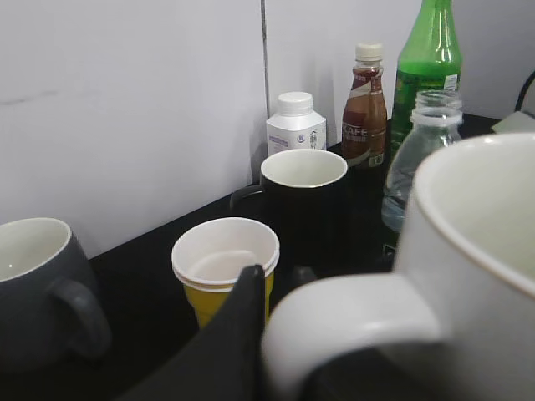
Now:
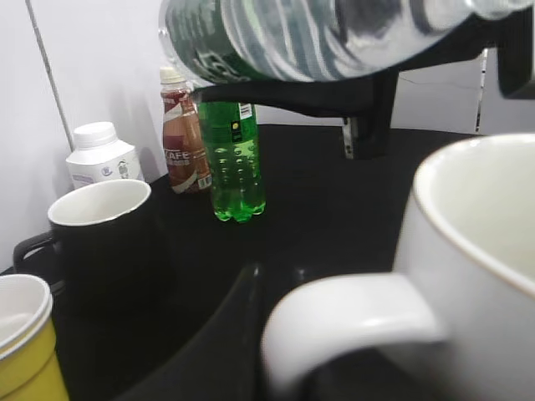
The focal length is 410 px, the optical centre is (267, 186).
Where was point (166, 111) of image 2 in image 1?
[355, 87]
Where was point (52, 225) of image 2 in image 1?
[263, 180]
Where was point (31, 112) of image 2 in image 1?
[245, 75]
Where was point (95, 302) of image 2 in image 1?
[285, 253]
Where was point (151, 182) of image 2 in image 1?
hidden
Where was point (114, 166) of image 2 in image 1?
[308, 135]
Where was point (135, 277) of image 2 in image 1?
[321, 240]
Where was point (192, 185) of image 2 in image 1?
[363, 162]
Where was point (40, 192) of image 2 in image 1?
[238, 145]
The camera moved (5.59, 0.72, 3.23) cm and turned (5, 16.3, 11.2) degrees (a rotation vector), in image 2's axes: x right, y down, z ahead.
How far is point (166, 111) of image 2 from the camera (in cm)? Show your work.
In image 1: (355, 87)
Lens distortion: small
With the camera's turn undone = (355, 87) rotated by (-5, -16.3, -11.2) degrees = (220, 122)
Parallax in x = 220 - 166 = 54 px
Pixels from centre = 220 - 267 = -47 px
Depth = (focal length × move right - pixels from centre × move ahead) / parallax = (410 × 5.59 - (-47) × 3.23) / 54 = (2291.9 - (-151.81)) / 54 = 2443.71 / 54 = 45.3 cm
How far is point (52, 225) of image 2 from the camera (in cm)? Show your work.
In image 1: (263, 180)
Lens distortion: small
With the camera's turn undone = (263, 180) rotated by (-5, -16.3, -11.2) degrees = (146, 229)
Parallax in x = 146 - 52 = 94 px
Pixels from centre = 146 - 267 = -121 px
Depth = (focal length × move right - pixels from centre × move ahead) / parallax = (410 × 5.59 - (-121) × 3.23) / 94 = (2291.9 - (-390.83)) / 94 = 2682.73 / 94 = 28.5 cm
